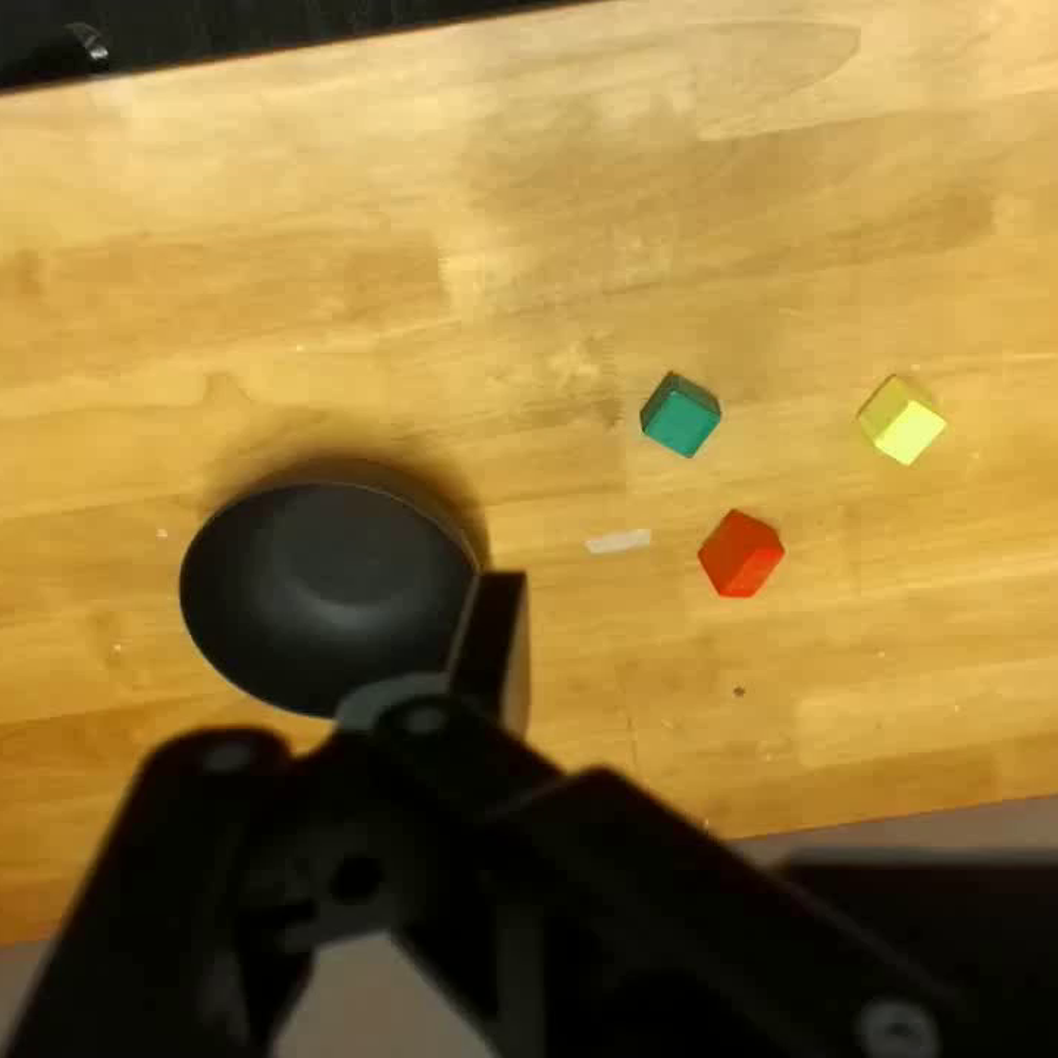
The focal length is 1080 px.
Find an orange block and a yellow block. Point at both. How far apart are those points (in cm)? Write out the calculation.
Orange block: pixel (739, 553), depth: about 65.9 cm
Yellow block: pixel (902, 423), depth: about 61.8 cm
Difference across the image: about 11.7 cm
Depth difference = 65.9 - 61.8 = 4.1 cm
Straight-line distance = sqrt(difference across the image^2 + depth difference^2) = sqrt(11.7^2 + 4.1^2) = 12.4 cm
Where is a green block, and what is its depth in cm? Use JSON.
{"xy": [681, 413], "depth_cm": 60.7}
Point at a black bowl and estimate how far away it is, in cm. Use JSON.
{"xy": [328, 567], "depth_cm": 67.0}
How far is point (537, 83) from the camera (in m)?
0.529
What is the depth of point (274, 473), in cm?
63.2
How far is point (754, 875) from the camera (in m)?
0.086
